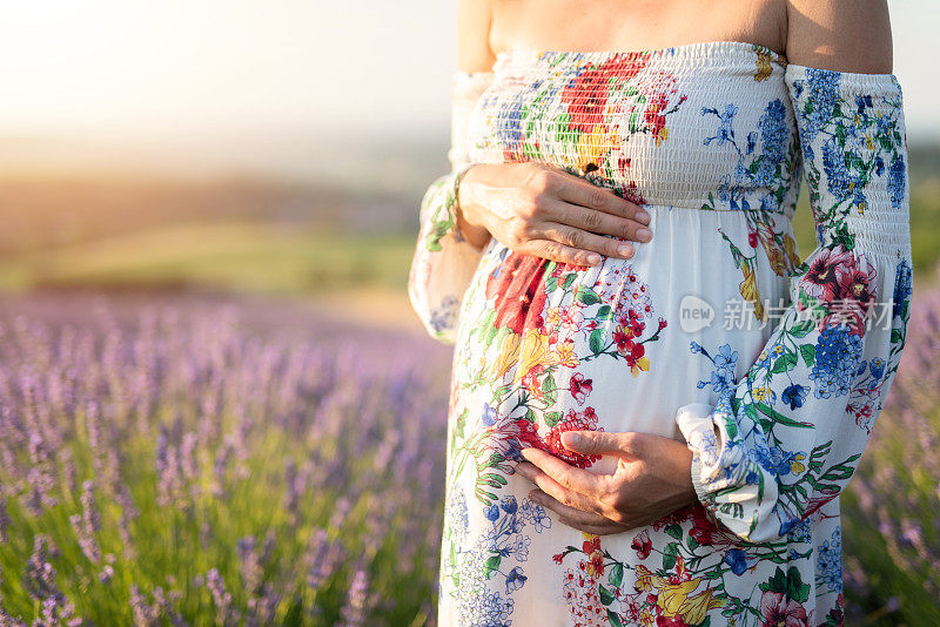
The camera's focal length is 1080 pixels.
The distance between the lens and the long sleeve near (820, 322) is 96.9 centimetres.
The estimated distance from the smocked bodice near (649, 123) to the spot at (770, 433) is 30.9 centimetres.
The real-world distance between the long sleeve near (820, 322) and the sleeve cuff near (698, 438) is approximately 15.4 centimetres.
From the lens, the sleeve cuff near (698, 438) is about 95.6 centimetres away.
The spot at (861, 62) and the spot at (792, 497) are 39.9 centimetres apart.
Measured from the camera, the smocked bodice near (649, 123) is 101.4 centimetres away.
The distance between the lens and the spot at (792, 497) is 98.5 centimetres.
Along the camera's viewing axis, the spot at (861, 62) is 97.0 centimetres out.
